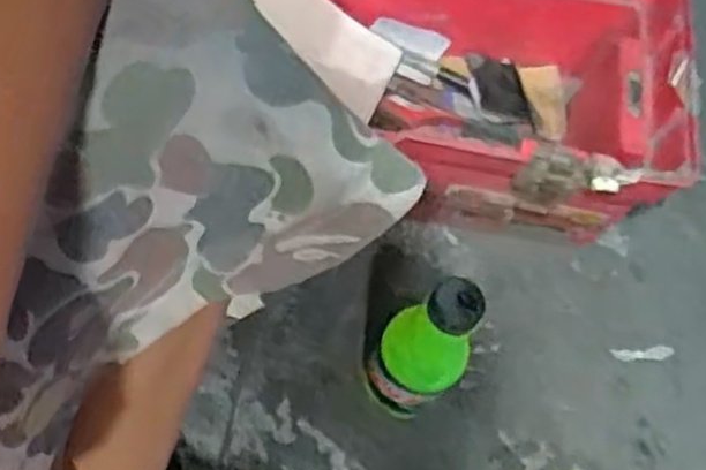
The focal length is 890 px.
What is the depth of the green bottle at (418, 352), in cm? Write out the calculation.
Opposite edges: (368, 385), (485, 302)
True size ≈ 9.6 cm
Size in pixels = sqrt((485 - 368)^2 + (385 - 302)^2) = 143 px
Distance = focal length * true size / size in pixels = 890 * 9.6 / 143 = 59.7 cm
